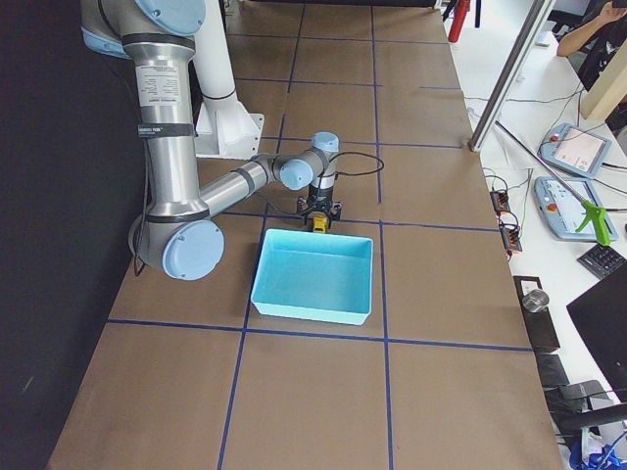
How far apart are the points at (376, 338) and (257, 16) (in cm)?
192.4
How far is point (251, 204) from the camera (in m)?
1.286
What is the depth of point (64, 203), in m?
0.951
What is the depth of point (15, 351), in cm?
83.4
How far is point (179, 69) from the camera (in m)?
0.606
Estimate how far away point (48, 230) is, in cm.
90.0
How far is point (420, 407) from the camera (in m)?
0.911
